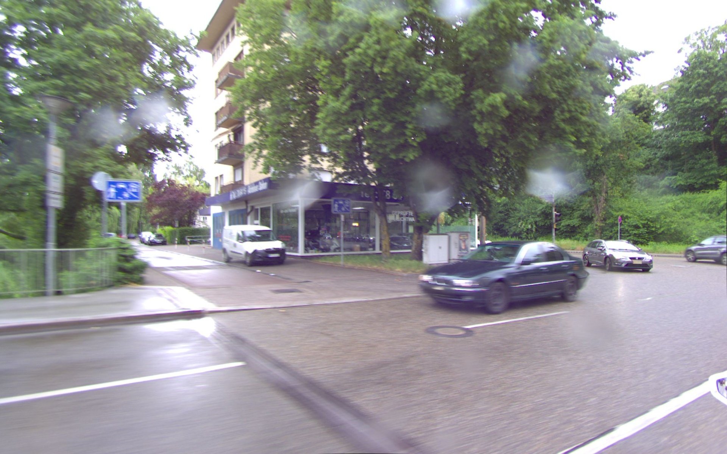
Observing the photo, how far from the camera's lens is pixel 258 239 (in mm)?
17157

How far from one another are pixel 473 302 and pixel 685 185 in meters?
48.6

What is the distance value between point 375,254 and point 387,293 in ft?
30.2

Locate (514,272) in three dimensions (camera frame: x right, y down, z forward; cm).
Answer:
(307, 85, 775)

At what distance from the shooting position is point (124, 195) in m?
11.7

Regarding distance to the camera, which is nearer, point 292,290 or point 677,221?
point 292,290

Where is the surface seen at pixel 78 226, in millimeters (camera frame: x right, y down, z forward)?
(-14644, -137, 18953)

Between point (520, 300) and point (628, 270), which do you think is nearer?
point (520, 300)

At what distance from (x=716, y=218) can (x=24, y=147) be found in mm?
50427

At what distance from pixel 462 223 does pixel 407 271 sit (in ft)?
151

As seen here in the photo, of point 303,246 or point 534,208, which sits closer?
point 303,246

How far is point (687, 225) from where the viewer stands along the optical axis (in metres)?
33.6

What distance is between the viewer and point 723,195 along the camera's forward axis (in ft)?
111

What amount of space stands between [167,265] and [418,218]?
10.5 metres

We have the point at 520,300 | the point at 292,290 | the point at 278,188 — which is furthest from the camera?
the point at 278,188

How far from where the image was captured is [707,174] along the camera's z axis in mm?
39179

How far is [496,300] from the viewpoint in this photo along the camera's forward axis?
301 inches

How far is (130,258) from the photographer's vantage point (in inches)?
404

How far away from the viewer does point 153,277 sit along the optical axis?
36.0 ft

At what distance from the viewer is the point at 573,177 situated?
40.1m

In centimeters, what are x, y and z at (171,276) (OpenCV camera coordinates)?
(-610, 140, 1168)

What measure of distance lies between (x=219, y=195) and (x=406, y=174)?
57.7 ft

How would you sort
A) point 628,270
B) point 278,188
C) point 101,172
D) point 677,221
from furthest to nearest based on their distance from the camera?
point 677,221 > point 278,188 > point 628,270 > point 101,172
